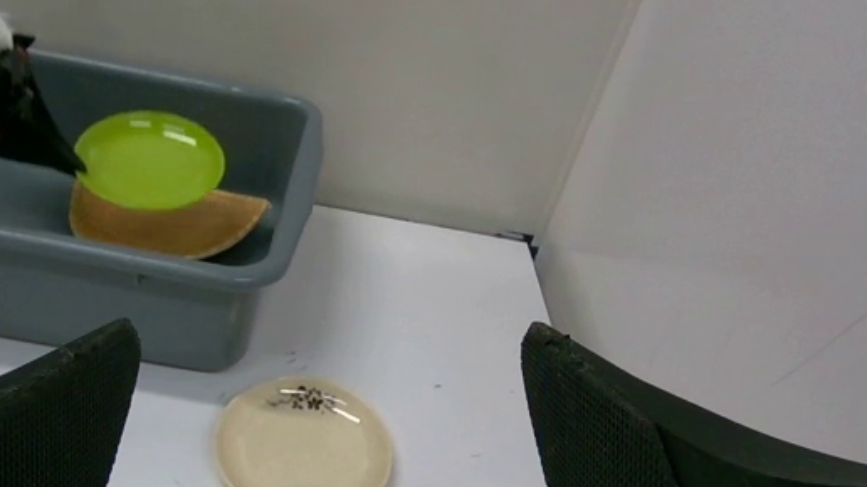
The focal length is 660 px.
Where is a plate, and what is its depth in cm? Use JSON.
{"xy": [303, 449], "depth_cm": 56.4}
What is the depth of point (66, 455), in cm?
11.2
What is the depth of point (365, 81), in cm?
81.4
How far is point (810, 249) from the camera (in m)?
0.43
